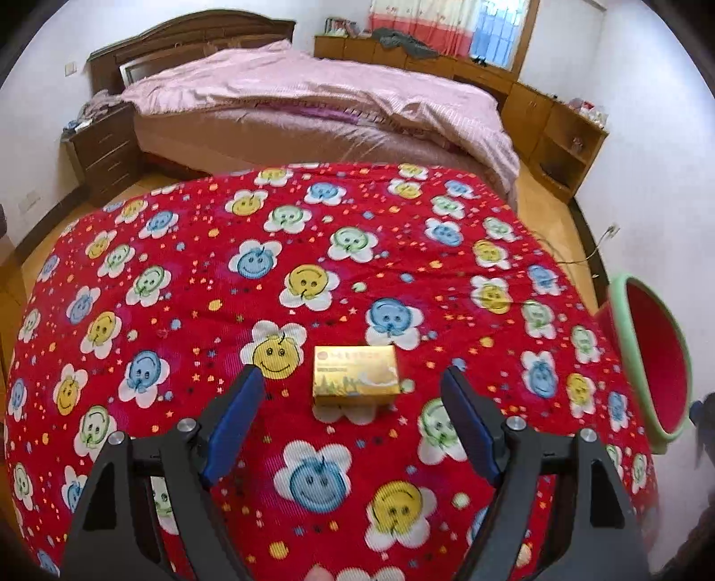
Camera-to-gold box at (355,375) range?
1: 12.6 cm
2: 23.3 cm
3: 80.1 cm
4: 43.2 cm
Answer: 1
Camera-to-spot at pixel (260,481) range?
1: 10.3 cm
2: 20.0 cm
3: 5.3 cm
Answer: 1
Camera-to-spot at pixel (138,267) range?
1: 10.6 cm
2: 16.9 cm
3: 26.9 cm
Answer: 2
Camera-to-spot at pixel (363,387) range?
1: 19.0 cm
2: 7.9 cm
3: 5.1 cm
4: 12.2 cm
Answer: 4
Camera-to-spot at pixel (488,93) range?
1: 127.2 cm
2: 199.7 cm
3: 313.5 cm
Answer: 2
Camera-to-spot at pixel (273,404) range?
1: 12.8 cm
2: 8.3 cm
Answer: 1
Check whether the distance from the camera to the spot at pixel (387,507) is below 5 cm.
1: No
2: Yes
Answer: 1
